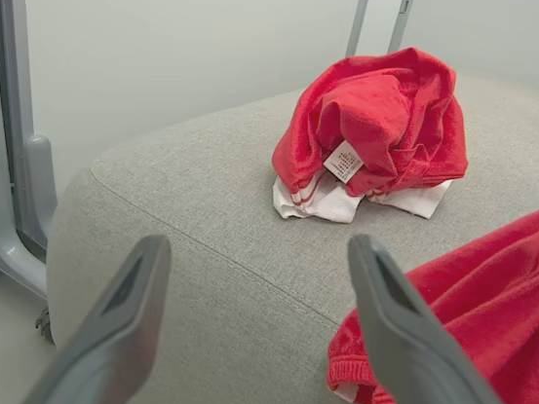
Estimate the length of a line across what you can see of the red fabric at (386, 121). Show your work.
Real span ≈ 15.1 cm
Edges: (284, 135), (461, 112)
Span in pixels = √((461 - 284)² + (135 - 112)²) = 178 px
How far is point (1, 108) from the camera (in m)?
0.65
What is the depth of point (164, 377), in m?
0.42
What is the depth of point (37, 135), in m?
0.71
